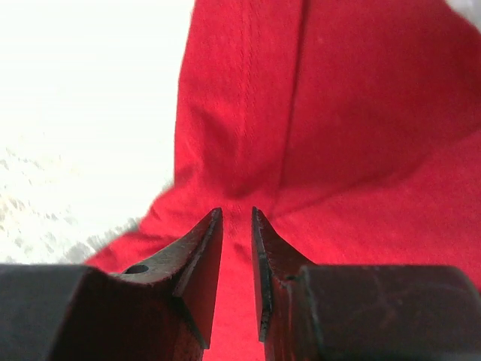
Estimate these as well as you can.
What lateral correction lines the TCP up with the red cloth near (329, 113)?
Right: 0.043 metres
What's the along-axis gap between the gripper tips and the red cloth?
0.030 metres
